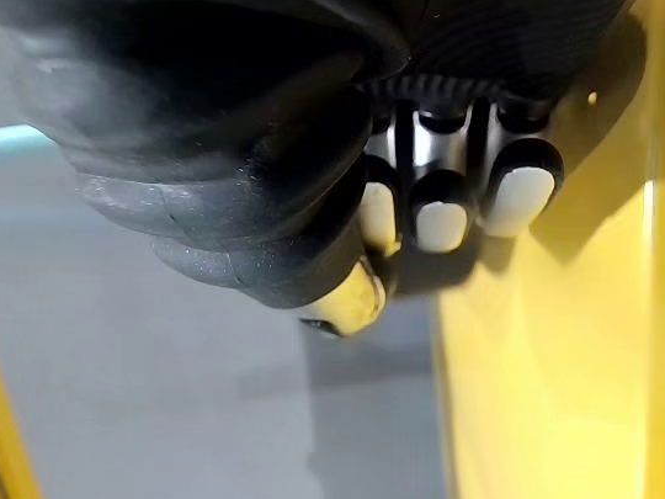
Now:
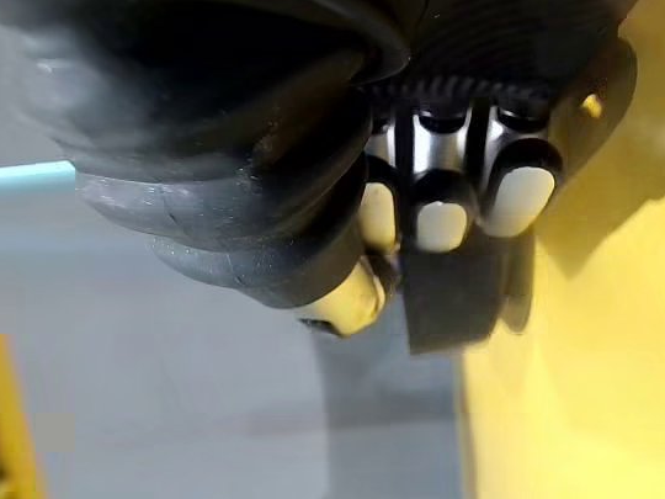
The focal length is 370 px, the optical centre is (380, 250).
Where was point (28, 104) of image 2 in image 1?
on the gripper
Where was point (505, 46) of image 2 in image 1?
on the gripper
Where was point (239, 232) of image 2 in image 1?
on the gripper
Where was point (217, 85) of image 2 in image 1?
on the gripper
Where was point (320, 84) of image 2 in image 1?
on the gripper
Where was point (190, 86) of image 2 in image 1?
on the gripper
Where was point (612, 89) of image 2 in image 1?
on the gripper
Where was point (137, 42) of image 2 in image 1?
on the gripper
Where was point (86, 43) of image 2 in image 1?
on the gripper
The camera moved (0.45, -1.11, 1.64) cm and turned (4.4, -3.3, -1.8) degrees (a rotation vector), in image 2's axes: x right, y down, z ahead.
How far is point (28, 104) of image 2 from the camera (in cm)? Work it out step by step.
Match in image 1: it moves with the camera, so can't triangulate
Estimated depth ≈ 3.8 cm
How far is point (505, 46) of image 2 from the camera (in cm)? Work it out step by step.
Match in image 1: it moves with the camera, so can't triangulate
Estimated depth ≈ 8.3 cm
